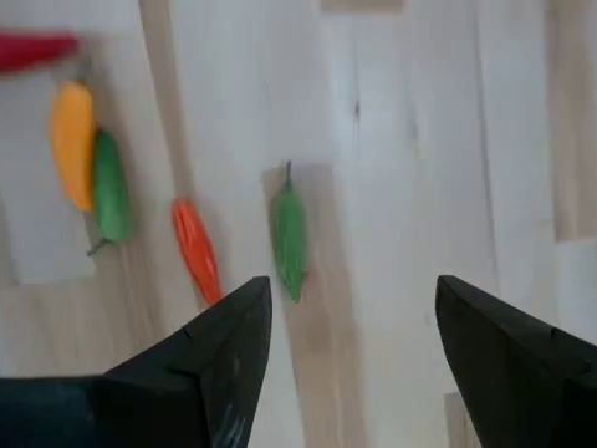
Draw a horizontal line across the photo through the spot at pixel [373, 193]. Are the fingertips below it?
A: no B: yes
B: yes
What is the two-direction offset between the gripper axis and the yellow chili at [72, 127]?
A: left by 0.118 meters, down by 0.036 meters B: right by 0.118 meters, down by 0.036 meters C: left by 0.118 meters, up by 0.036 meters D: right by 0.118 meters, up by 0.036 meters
C: left by 0.118 meters, up by 0.036 meters
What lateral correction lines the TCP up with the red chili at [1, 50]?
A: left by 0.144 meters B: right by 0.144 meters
A: left by 0.144 meters
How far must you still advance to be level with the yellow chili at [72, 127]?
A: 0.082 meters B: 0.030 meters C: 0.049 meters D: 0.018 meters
A: 0.082 meters
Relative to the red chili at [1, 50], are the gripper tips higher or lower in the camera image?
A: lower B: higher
A: lower
